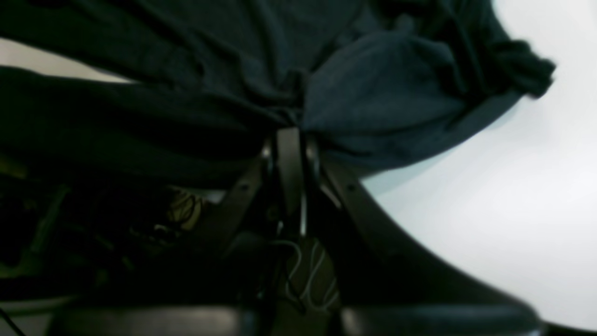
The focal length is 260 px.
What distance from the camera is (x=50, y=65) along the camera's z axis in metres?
0.208

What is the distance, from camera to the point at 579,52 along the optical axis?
203 millimetres

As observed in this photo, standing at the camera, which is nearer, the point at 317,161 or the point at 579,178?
the point at 317,161

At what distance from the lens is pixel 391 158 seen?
0.161 meters

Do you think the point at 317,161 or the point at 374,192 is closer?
the point at 317,161

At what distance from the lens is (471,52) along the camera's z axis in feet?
0.546

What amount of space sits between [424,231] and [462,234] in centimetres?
2.5

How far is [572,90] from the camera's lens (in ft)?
0.636

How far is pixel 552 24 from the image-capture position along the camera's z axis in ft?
0.690

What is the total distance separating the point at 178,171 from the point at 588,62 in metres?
0.325

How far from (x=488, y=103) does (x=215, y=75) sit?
18.7cm

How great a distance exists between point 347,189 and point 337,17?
0.585 feet

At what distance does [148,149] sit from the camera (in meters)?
0.168

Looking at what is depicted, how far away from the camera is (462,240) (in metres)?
0.167

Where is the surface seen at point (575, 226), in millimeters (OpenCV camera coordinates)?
(184, 38, 167)

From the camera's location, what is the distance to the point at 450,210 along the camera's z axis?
0.567 feet

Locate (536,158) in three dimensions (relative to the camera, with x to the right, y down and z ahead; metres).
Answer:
(0.169, -0.007, 0.180)

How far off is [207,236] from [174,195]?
0.396 ft

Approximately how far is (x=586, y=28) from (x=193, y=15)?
1.075 feet

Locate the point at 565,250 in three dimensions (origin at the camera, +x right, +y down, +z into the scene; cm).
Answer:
(17.3, 5.4, 16.3)
